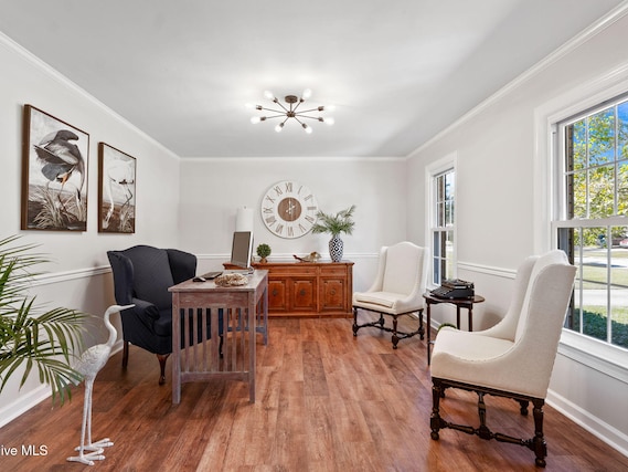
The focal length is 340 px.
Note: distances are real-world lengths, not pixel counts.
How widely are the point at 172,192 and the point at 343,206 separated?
8.33ft

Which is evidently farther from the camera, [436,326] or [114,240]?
[436,326]

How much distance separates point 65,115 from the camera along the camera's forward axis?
2.59 m

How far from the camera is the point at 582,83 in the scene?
217 centimetres

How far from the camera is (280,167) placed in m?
5.22

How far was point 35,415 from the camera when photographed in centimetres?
213

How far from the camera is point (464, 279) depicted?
3626 mm

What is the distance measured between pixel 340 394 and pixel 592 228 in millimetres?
1985

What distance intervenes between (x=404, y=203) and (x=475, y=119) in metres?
2.08

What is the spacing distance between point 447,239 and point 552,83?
2.08m

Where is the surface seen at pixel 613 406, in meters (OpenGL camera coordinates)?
(1.64, -0.93, -1.95)

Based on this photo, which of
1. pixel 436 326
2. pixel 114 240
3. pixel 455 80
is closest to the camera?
pixel 455 80

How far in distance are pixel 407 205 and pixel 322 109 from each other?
2.59 m

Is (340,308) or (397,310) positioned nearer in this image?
(397,310)

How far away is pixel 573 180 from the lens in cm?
240

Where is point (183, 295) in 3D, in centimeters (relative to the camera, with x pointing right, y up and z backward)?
(-91, -42, -236)

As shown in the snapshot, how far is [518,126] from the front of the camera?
9.07 ft

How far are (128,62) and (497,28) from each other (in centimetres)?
239

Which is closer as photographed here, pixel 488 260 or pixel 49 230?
pixel 49 230

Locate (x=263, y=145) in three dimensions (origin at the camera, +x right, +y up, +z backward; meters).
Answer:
(-0.68, 1.21, -4.56)

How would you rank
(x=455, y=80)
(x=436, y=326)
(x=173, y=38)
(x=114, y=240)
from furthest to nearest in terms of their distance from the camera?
(x=436, y=326)
(x=114, y=240)
(x=455, y=80)
(x=173, y=38)

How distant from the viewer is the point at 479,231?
335 cm

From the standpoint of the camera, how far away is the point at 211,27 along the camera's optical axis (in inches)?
77.8
